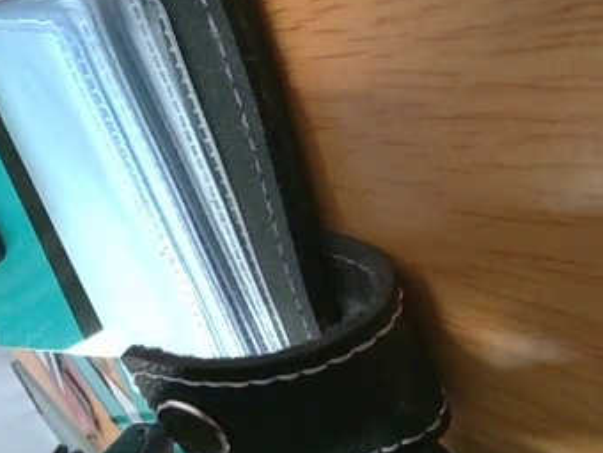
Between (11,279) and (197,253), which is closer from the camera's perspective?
(197,253)

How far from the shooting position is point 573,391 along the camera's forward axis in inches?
2.79

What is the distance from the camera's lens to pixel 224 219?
0.10 m

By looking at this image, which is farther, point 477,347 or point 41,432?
point 41,432

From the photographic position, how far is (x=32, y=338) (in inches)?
7.19

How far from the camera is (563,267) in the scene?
0.208 feet

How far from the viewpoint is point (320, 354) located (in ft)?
0.24

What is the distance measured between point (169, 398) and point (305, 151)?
3.4cm

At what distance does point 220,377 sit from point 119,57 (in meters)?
0.04

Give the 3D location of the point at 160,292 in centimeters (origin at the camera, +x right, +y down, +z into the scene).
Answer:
(-2.5, 1.2, 12.5)

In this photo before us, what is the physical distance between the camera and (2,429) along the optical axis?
0.81m

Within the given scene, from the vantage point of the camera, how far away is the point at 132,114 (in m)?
0.10

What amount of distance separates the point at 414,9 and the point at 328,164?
1.05 inches

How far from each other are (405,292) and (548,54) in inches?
1.53

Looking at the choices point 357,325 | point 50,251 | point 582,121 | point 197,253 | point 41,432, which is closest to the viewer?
point 582,121

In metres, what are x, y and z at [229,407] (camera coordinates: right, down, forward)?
(-0.008, 0.020, 0.078)

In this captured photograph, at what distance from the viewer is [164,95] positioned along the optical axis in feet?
0.30

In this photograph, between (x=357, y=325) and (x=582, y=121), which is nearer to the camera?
(x=582, y=121)

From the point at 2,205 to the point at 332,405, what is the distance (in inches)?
4.61

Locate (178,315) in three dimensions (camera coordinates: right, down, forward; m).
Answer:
(-0.022, 0.016, 0.124)

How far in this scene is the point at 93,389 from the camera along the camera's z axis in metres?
0.36

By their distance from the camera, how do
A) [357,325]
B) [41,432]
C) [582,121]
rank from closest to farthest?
[582,121] < [357,325] < [41,432]
